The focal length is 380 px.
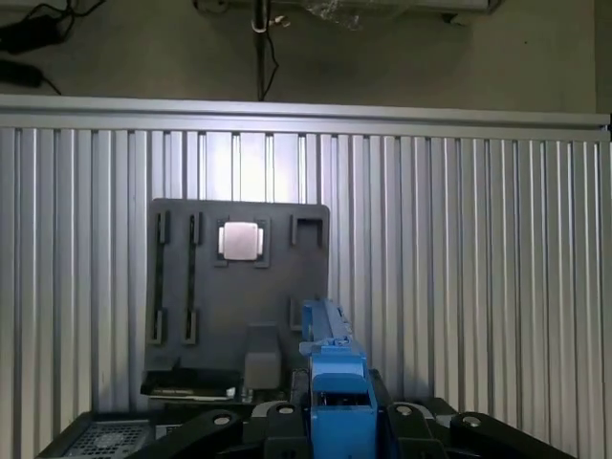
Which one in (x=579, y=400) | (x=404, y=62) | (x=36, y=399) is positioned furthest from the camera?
(x=404, y=62)

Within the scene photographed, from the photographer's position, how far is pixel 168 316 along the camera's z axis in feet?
1.38

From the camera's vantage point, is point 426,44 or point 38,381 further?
point 426,44

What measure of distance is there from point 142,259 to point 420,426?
0.40 metres

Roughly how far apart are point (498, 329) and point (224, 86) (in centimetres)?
114.3

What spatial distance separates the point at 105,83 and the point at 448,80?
120.2cm

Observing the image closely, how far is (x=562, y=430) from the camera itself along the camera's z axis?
0.49 m

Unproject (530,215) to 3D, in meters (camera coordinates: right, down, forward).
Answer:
(0.299, -0.024, 0.496)

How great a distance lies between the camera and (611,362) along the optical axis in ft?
1.65

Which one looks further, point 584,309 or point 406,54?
point 406,54

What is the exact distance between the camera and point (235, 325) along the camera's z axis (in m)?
0.43

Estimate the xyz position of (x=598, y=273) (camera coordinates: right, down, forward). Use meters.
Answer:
(0.398, 0.054, 0.505)

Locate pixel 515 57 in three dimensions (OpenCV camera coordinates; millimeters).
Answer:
(807, -675, 1427)

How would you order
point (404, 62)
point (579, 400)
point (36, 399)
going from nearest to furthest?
1. point (36, 399)
2. point (579, 400)
3. point (404, 62)

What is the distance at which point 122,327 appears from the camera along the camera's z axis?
427 mm

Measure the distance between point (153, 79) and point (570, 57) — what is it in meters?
1.57

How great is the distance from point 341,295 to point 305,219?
10.5 cm

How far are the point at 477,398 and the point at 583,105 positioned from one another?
1486 millimetres

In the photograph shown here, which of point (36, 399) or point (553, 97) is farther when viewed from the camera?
point (553, 97)

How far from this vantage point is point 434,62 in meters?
1.38

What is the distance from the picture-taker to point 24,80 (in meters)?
1.20

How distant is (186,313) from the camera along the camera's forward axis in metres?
0.41

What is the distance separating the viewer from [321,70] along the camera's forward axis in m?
1.33
